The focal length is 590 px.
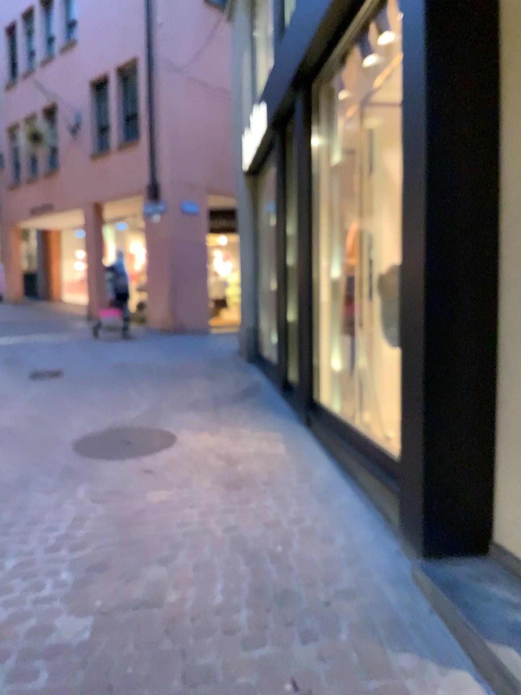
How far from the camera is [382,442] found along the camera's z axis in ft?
10.7

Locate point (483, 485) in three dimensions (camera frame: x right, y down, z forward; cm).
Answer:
(89, 58, 234)

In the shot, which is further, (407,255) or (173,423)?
(173,423)

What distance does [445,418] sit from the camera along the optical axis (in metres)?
2.30

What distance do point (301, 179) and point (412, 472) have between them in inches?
106

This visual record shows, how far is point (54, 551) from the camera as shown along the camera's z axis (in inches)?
103

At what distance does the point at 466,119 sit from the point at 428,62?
0.27 meters

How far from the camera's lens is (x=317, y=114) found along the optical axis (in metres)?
4.18

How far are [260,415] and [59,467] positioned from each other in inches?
67.6

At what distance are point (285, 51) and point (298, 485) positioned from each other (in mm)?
2781

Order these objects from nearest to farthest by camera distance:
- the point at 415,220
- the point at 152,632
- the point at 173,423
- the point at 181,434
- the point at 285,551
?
the point at 152,632 < the point at 415,220 < the point at 285,551 < the point at 181,434 < the point at 173,423

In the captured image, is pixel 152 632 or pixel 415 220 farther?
pixel 415 220

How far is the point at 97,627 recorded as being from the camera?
2.06 metres

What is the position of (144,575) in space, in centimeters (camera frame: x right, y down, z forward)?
(-47, 96, 238)

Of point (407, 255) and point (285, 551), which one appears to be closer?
point (407, 255)

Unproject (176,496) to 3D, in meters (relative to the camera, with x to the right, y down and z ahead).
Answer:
(-0.45, 0.85, 3.17)

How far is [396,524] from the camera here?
2627mm

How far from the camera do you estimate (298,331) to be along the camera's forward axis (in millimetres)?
4586

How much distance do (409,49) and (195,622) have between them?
2300 mm

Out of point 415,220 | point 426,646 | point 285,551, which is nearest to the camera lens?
point 426,646

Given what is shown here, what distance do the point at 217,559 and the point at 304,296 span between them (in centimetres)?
243

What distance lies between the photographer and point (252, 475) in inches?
137

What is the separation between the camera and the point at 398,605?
6.94 feet
